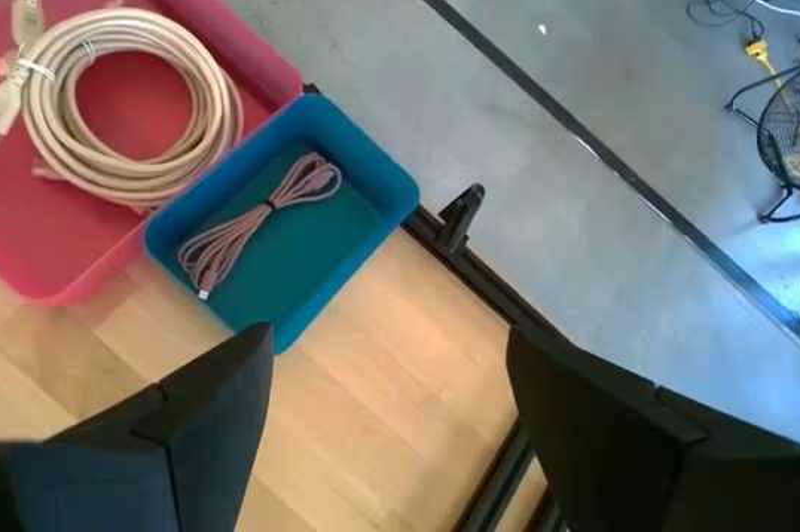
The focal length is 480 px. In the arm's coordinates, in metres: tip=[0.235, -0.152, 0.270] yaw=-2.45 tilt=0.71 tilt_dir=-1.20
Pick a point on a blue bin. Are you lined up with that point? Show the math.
Blue bin: at (382, 185)
Where the gripper would land, going straight down: (265, 396)
Gap right in the image ≈ 0.083 m
Gap up in the image ≈ 0.170 m
Image right, in the arm's axes = (cos(yaw), sin(yaw)) = (cos(-2.45), sin(-2.45)) = (-0.770, -0.638)
Image up, in the arm's axes = (-sin(yaw), cos(yaw)) = (0.638, -0.770)
Move = gap right × image right + gap up × image up = 0.083 × (-0.770, -0.638) + 0.170 × (0.638, -0.770) = (0.045, -0.184) m
Target = tip + move = (0.235, -0.152) + (0.045, -0.184) = (0.280, -0.336) m
Length of the move = √(0.045² + (-0.184)²) = 0.189 m
Lined up (within 0.02 m)? 0.189 ≥ 0.02, so no
